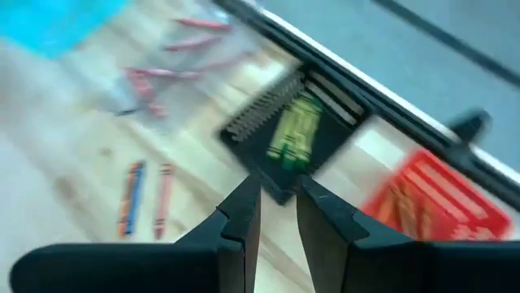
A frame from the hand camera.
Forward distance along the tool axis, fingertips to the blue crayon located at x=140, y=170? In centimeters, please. 21.2 cm
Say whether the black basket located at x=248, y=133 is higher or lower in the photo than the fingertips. higher
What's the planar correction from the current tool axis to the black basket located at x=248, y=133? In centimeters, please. 2.3 cm left and 4.9 cm down
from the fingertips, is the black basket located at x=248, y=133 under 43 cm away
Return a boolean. true
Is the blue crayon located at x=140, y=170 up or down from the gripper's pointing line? down
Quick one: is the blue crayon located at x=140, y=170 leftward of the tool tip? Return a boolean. true
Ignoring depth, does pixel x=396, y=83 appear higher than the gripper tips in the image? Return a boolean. true
